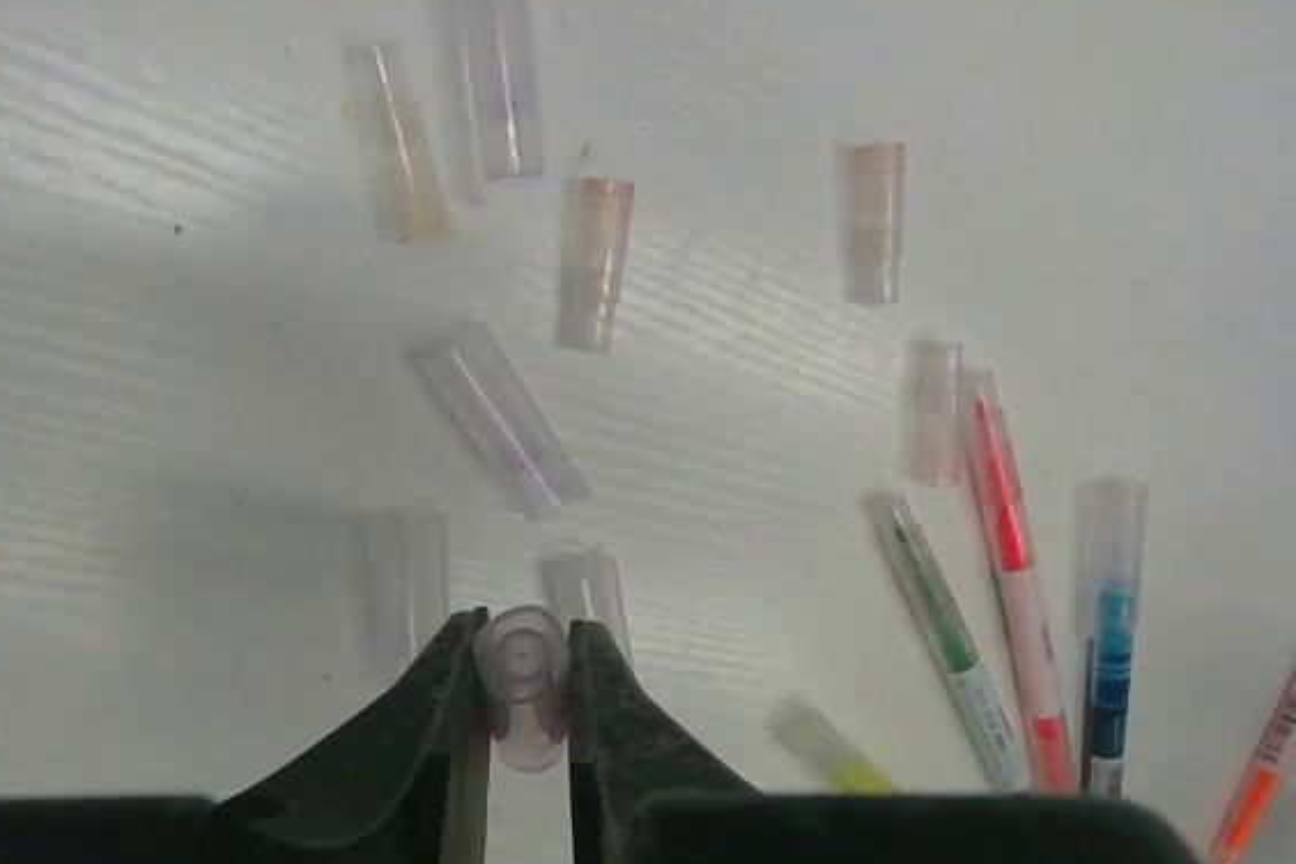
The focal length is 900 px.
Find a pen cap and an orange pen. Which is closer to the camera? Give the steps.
Pen cap: at (472, 375), depth ≈ 17.9 cm
Orange pen: at (1258, 789), depth ≈ 29.0 cm
Depths: 17.9 < 29.0
Answer: pen cap
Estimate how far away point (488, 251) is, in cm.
17.3
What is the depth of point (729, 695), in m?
0.219
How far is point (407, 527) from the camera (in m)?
0.184
